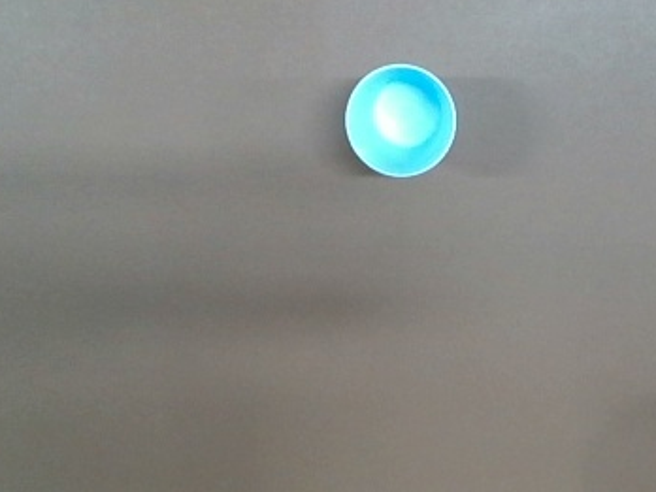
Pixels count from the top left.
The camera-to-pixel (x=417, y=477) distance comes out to 25.9 inches.
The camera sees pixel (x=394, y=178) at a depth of 23.5 inches.
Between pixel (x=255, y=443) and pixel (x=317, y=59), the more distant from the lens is pixel (x=255, y=443).
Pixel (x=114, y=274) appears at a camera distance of 25.8 inches.
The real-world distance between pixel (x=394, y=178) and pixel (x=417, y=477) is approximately 10.8 inches.
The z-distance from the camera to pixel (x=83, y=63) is 24.2 inches.
